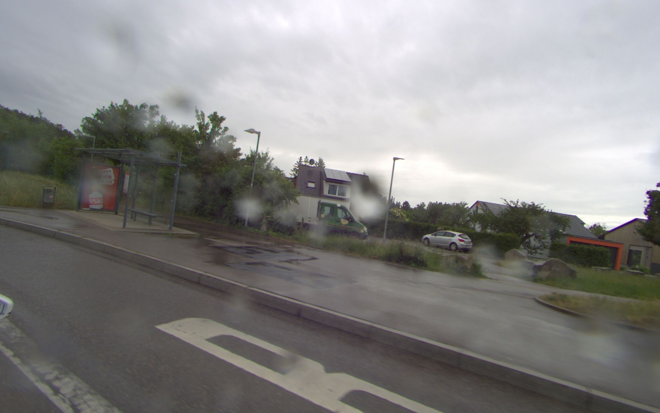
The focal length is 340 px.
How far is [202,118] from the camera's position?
65.5 ft

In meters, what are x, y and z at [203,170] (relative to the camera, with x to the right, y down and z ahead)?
(-6.64, -2.27, 17.60)

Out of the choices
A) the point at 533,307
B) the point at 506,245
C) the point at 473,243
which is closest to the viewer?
the point at 533,307

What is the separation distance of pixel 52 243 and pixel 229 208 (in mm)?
9367

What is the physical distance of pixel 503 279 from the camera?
1131cm

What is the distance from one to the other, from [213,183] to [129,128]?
1790 centimetres

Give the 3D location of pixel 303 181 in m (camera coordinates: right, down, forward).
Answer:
(-3.53, -4.07, 42.31)

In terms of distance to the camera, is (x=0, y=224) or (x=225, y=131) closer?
(x=0, y=224)

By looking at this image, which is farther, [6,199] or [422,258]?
[6,199]

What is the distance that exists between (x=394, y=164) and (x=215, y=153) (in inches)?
387

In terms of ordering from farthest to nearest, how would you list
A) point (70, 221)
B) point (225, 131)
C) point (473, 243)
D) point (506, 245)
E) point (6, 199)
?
point (473, 243) → point (506, 245) → point (225, 131) → point (6, 199) → point (70, 221)

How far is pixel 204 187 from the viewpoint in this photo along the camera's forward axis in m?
18.6

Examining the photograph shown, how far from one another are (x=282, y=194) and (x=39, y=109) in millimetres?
39846

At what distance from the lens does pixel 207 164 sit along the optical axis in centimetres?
1927

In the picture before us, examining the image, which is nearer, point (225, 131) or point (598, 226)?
point (225, 131)

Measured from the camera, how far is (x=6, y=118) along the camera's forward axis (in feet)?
124

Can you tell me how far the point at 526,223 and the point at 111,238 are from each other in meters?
31.6

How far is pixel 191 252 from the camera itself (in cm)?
795

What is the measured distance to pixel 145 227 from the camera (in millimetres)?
11595

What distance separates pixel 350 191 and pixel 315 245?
28.2 m

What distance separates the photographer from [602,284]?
11708 millimetres

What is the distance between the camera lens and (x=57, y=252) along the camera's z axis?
6.86 m

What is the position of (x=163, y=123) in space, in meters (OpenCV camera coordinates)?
(-21.59, -11.34, 43.56)
